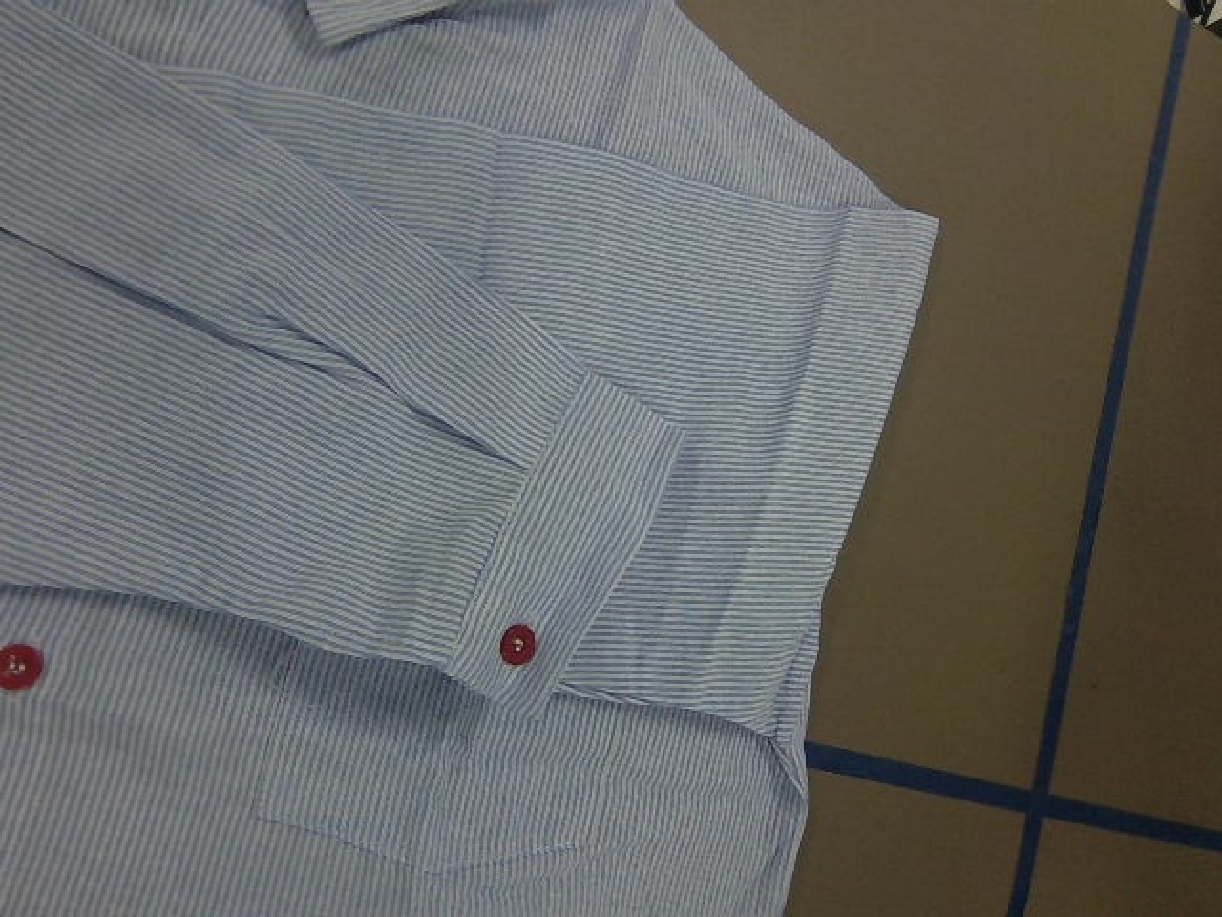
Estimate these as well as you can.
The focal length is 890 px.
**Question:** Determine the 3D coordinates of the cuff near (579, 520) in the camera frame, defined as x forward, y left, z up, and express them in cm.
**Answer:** (31.2, 1.1, -2.0)

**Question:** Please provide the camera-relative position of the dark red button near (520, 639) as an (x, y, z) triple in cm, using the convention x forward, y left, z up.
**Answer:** (29.1, 3.0, -5.7)

